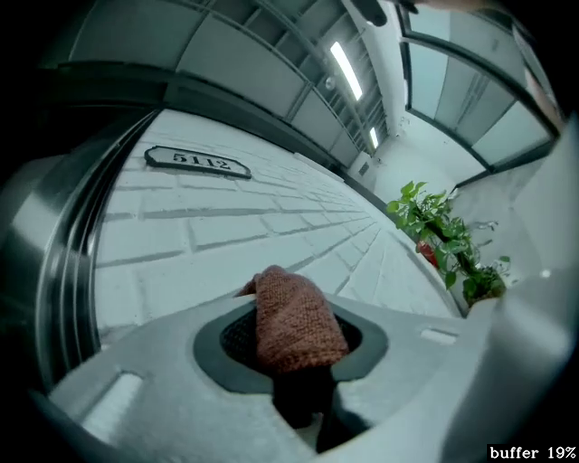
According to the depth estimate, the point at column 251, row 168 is 43.0 centimetres from the camera.
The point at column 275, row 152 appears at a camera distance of 110.1 centimetres.
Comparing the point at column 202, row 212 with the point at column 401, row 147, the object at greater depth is the point at column 401, row 147.
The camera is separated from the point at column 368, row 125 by 287.7 centimetres.
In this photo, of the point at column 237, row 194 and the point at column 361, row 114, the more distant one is the point at column 361, row 114.
